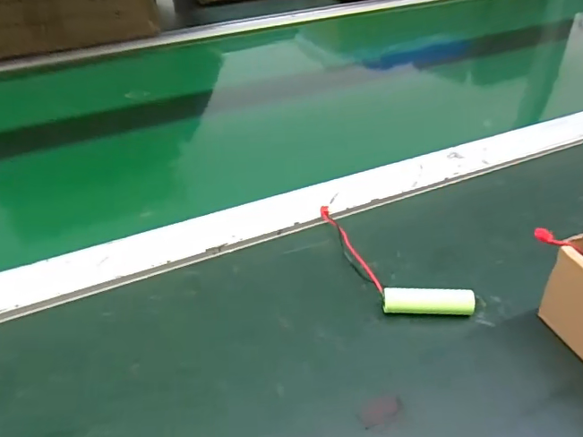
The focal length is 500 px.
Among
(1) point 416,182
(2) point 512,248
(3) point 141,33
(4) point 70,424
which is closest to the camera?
(4) point 70,424

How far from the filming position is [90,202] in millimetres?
817

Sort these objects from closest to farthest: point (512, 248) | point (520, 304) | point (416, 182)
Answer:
point (520, 304) < point (512, 248) < point (416, 182)

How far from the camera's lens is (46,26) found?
67.0cm

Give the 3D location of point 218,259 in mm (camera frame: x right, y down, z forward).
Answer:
(-49, 27, 335)

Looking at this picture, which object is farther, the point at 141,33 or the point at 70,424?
the point at 141,33

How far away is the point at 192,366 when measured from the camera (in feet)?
0.871

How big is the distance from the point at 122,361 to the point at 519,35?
1.004 m

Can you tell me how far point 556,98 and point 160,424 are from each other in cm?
105.3

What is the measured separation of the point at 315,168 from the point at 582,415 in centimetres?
81.5

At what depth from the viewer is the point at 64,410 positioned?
0.830 ft

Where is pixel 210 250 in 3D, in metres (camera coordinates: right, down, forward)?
(-0.055, 0.022, 0.340)

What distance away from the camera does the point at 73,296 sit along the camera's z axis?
1.030 feet

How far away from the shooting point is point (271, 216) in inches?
14.29

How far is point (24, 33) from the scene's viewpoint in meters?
0.667

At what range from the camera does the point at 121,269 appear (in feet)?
1.074

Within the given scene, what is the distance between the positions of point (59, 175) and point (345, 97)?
0.527 metres

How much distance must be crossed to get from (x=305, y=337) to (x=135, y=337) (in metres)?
0.096

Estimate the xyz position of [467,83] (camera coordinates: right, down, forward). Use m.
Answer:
(0.358, -0.273, 1.013)

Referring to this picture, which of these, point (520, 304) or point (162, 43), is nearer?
point (520, 304)

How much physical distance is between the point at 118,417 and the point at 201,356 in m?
0.049

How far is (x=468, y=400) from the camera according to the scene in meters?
0.249

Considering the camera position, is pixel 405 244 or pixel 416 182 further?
pixel 416 182
